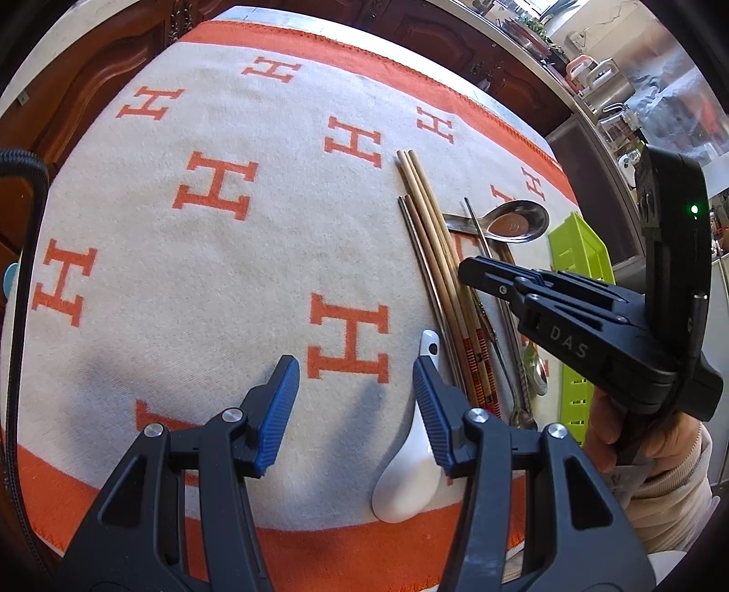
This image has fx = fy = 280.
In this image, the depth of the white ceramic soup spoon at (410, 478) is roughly 123 millimeters.
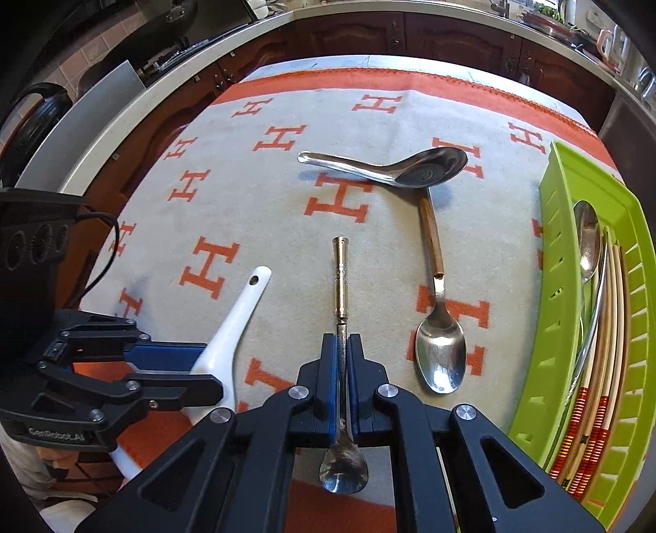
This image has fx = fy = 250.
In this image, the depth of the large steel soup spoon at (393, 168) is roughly 174 millimeters.
